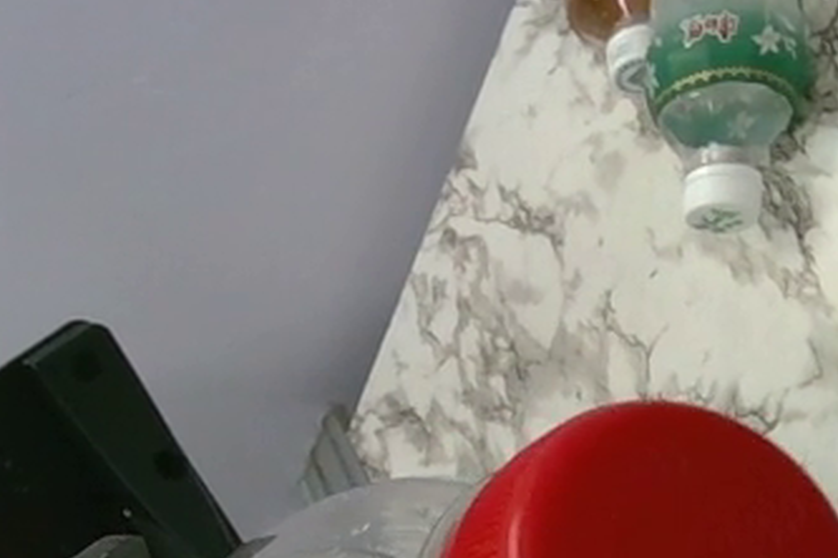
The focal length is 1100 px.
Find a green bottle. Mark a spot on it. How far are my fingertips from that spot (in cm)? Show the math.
Where the fingertips would meet: pixel (388, 554), depth ≈ 14.9 cm
Green bottle: pixel (731, 66), depth ≈ 41.7 cm
Ahead = object depth − fingertip depth = 41.7 − 14.9 = 26.8 cm
Right of the fingertips ≈ 11.9 cm
Down from the fingertips ≈ -15.4 cm
Straight-line distance = √(ahead² + right² + down²) = √(26.8² + 11.9² + (-15.4)²) = 33.1 cm
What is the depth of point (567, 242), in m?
0.598
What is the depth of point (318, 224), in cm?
79.6
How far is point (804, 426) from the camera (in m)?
0.416
